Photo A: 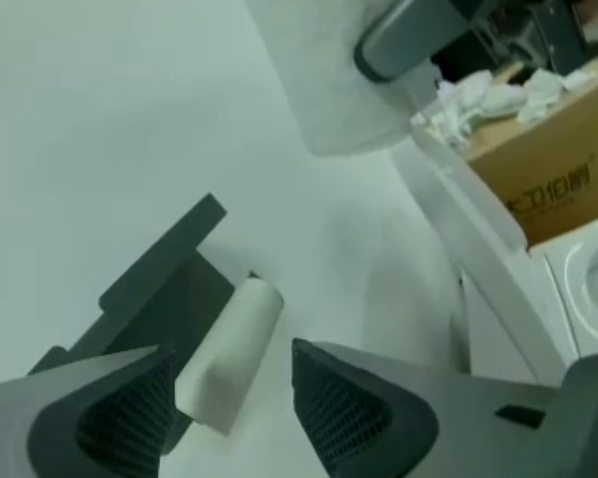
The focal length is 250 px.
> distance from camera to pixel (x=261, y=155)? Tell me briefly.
37.2 centimeters from the camera.
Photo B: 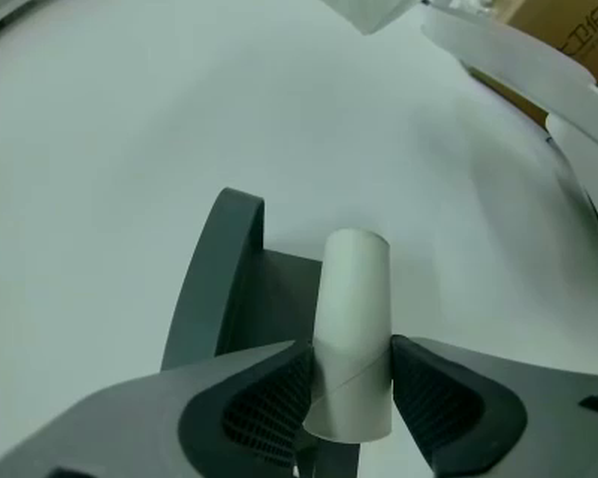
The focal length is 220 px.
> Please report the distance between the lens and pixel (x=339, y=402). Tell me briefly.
About 8.0 centimeters.
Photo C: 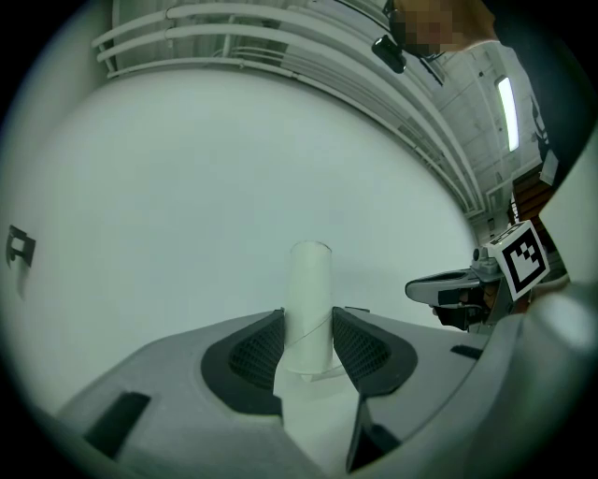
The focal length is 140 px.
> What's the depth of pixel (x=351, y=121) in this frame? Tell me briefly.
Around 80.1 centimeters.
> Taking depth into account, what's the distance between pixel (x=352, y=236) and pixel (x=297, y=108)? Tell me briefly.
Close to 73.4 centimeters.
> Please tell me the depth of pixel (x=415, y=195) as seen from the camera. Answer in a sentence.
I'd estimate 83.1 centimeters.
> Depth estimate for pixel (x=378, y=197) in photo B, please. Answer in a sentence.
Pixel (x=378, y=197) in photo B sits about 25.2 centimeters away.
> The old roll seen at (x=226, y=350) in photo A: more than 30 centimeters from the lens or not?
no
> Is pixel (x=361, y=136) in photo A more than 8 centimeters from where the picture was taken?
yes
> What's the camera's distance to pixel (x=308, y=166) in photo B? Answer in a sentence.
Pixel (x=308, y=166) in photo B sits about 25.1 centimeters away.
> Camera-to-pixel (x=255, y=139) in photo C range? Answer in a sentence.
It's about 41.0 centimeters away.
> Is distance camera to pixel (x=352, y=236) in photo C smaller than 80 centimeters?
yes
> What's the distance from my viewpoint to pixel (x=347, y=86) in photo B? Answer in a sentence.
The depth is 33.4 centimeters.
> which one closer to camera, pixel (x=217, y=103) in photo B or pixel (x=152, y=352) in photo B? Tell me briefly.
Pixel (x=152, y=352) in photo B, I think.
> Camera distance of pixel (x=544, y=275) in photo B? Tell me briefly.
Looks like 25.6 centimeters.
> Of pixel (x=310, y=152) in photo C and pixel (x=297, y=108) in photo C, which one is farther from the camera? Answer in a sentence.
Pixel (x=297, y=108) in photo C is deeper.
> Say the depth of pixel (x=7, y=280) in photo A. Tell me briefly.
Approximately 10.7 centimeters.
